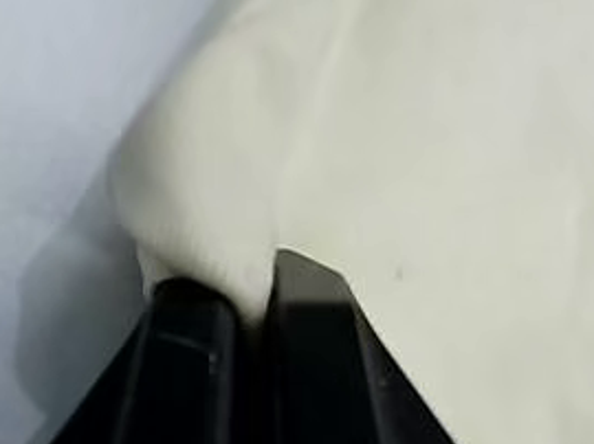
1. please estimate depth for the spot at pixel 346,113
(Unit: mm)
Its depth is about 121mm.
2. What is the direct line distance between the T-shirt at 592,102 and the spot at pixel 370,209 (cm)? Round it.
approx 6cm
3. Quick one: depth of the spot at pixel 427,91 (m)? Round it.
Maybe 0.13m.
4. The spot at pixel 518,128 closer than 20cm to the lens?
yes
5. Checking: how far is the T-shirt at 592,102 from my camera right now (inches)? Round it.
The camera is 6in from the T-shirt at 592,102.
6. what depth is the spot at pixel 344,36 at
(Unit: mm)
The spot at pixel 344,36 sits about 128mm away.
